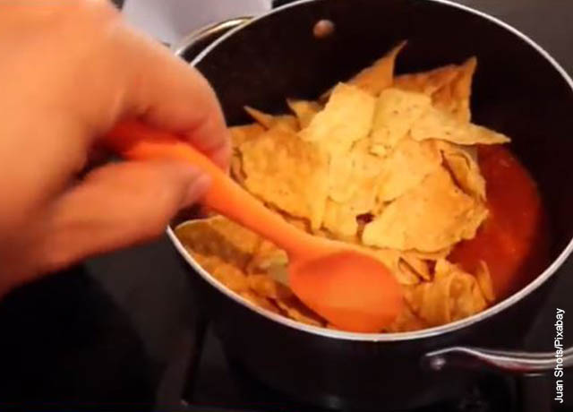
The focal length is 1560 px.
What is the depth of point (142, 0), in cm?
89.0
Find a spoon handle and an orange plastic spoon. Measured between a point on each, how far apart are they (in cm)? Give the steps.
Spoon handle: at (218, 189), depth: about 68.7 cm
Orange plastic spoon: at (311, 256), depth: about 74.0 cm
Offset across the image: about 5.2 cm
Depth offset = 74.0 - 68.7 = 5.3 cm
Straight-line distance = sqrt(offset across the image^2 + depth offset^2) = sqrt(5.2^2 + 5.3^2) = 7.4 cm
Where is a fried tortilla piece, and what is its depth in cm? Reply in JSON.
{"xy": [427, 218], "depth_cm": 80.3}
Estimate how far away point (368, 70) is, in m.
0.855
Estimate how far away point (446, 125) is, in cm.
83.0
